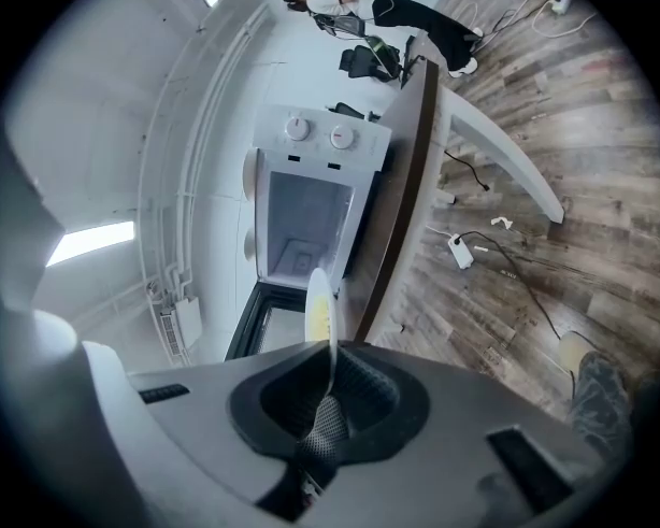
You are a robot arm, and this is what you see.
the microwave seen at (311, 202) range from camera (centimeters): 56.0
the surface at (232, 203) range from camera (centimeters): 211.4
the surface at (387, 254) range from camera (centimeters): 23.7
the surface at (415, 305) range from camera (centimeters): 115.6
